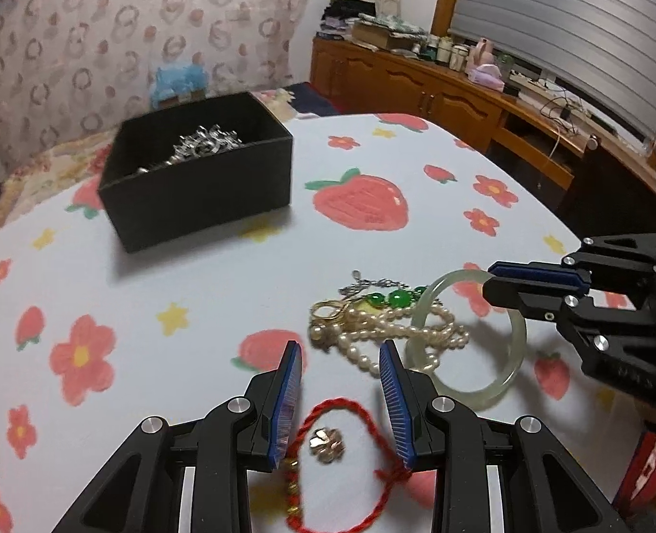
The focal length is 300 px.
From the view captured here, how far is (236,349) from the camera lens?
0.459 ft

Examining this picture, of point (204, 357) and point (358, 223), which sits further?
point (358, 223)

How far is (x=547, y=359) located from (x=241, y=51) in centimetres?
215.5

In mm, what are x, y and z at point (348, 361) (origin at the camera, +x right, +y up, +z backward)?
(10, -48, -142)

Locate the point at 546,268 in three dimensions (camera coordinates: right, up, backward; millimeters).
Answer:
(113, 0, -124)

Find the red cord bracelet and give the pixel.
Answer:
(366, 515)

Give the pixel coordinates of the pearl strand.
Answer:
(385, 333)

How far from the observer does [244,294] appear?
16.2 cm

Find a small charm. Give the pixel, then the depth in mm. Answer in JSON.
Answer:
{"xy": [325, 443], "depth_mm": 112}

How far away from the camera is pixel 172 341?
0.138 metres

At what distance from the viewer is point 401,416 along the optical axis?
77 millimetres

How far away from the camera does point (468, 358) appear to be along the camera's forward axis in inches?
5.81

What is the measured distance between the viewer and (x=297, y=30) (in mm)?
1605

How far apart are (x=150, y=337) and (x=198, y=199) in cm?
8.9

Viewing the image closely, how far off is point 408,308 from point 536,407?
103 millimetres

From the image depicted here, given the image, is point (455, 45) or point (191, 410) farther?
point (455, 45)

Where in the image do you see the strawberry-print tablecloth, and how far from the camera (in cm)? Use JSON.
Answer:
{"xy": [160, 285], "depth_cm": 15.9}

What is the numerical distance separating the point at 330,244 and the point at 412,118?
303mm

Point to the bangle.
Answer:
(501, 381)

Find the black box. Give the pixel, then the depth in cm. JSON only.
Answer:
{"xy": [198, 189], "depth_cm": 16.6}

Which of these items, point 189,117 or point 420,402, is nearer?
point 420,402

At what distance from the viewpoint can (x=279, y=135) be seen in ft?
0.628

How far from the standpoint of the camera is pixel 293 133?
0.302 meters
